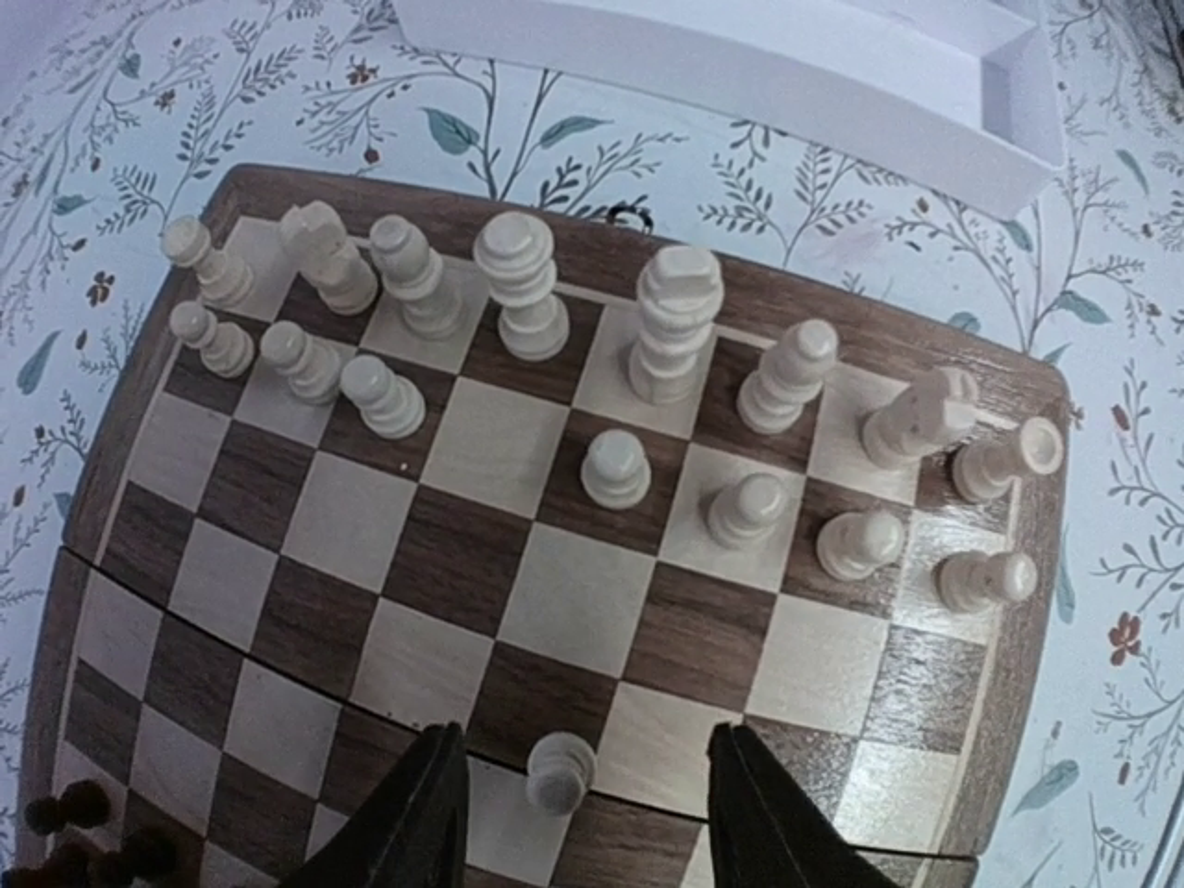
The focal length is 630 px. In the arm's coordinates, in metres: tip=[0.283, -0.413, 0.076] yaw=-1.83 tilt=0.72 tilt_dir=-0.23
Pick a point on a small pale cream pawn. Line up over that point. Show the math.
Small pale cream pawn: pixel (975, 581)
Going straight down, the gripper lands at: (595, 711)
Error right in the picture ≈ 0.091 m
Error up in the picture ≈ 0.025 m
Picture right, in the arm's axes = (cos(yaw), sin(yaw)) = (cos(-1.83), sin(-1.83)) = (-0.256, -0.967)
Picture up, in the arm's axes = (-sin(yaw), cos(yaw)) = (0.967, -0.256)
Move = error right · picture right + error up · picture up = 0.091 · (-0.256, -0.967) + 0.025 · (0.967, -0.256) = (0.001, -0.094) m
Goal = tip + move = (0.283, -0.413) + (0.001, -0.094) = (0.284, -0.507) m
Length of the move = √(0.001² + (-0.094)²) = 0.094 m
Lined up already (within 0.02 m)? 0.094 ≥ 0.02, so no
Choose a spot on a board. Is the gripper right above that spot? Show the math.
Board: pixel (309, 591)
Going straight down, the gripper lands at: (595, 711)
Error right in the picture ≈ -0.072 m
Error up in the picture ≈ 0.026 m
Picture right, in the arm's axes = (cos(yaw), sin(yaw)) = (cos(-1.83), sin(-1.83)) = (-0.256, -0.967)
Picture up, in the arm's axes = (-sin(yaw), cos(yaw)) = (0.967, -0.256)
Move = error right · picture right + error up · picture up = -0.072 · (-0.256, -0.967) + 0.026 · (0.967, -0.256) = (0.044, 0.063) m
Goal = tip + move = (0.283, -0.413) + (0.044, 0.063) = (0.327, -0.350) m
Length of the move = √(0.044² + 0.063²) = 0.077 m
Lined up (within 0.02 m)? 0.077 ≥ 0.02, so no
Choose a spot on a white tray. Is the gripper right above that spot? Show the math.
White tray: pixel (935, 91)
Going straight down, the gripper lands at: (595, 711)
Error right in the picture ≈ 0.145 m
Error up in the picture ≈ 0.221 m
Picture right, in the arm's axes = (cos(yaw), sin(yaw)) = (cos(-1.83), sin(-1.83)) = (-0.256, -0.967)
Picture up, in the arm's axes = (-sin(yaw), cos(yaw)) = (0.967, -0.256)
Move = error right · picture right + error up · picture up = 0.145 · (-0.256, -0.967) + 0.221 · (0.967, -0.256) = (0.177, -0.197) m
Goal = tip + move = (0.283, -0.413) + (0.177, -0.197) = (0.460, -0.610) m
Length of the move = √(0.177² + (-0.197)²) = 0.265 m
Lined up (within 0.02 m)? 0.265 ≥ 0.02, so no
